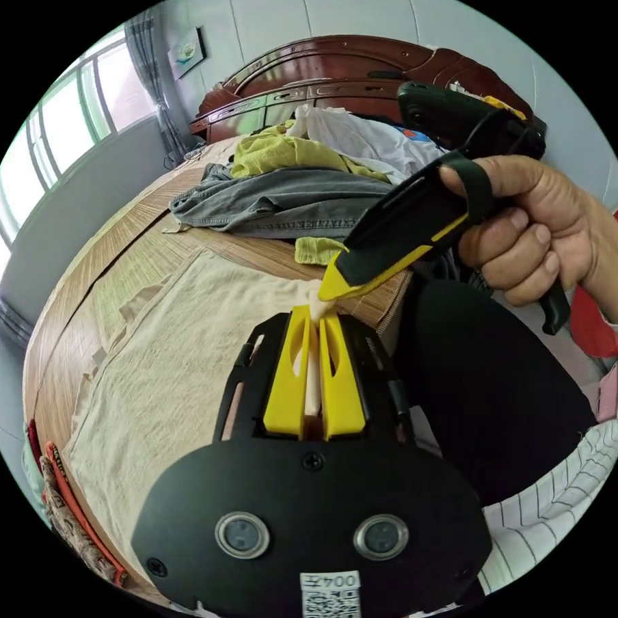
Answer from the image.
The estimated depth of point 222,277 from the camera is 309 mm.
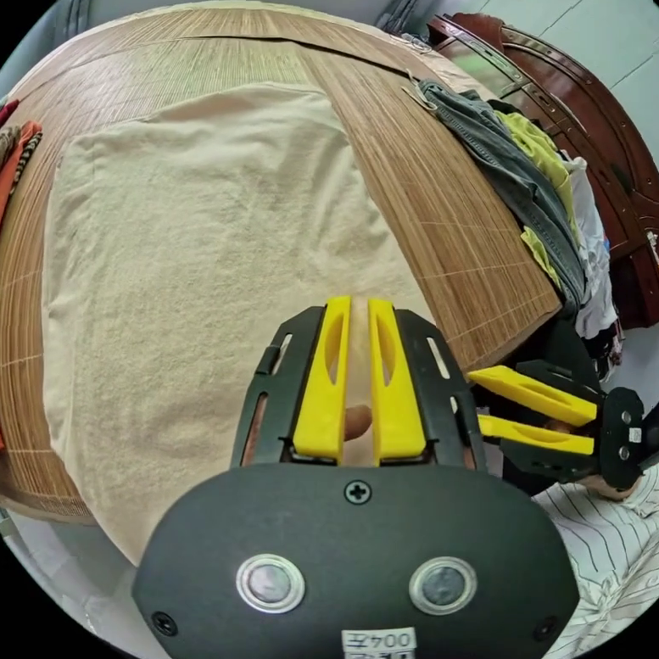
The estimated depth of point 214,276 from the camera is 163 mm.
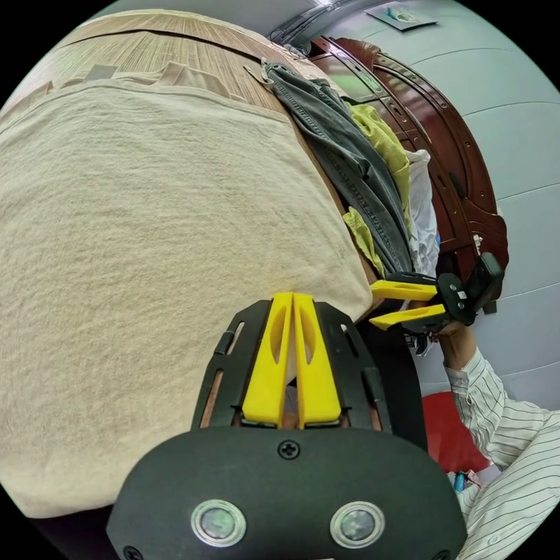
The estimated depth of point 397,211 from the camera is 387 mm.
